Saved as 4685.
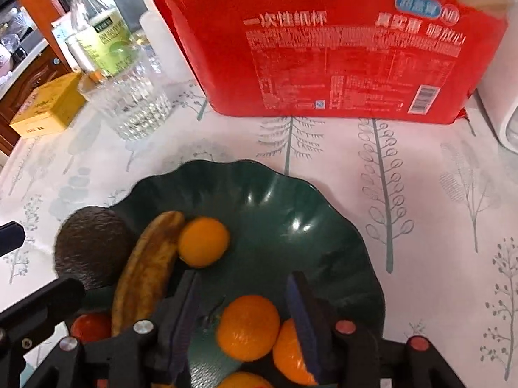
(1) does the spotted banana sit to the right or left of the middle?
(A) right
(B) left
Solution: (B) left
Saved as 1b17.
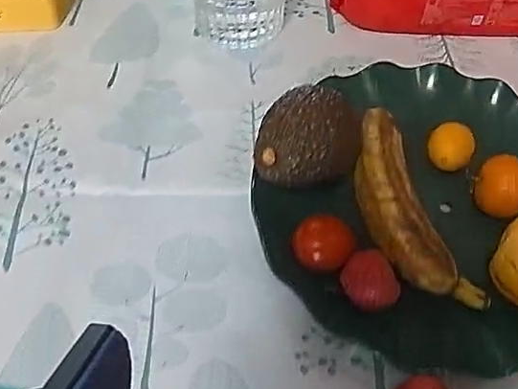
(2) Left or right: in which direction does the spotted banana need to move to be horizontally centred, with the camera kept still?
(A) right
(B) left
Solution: (B) left
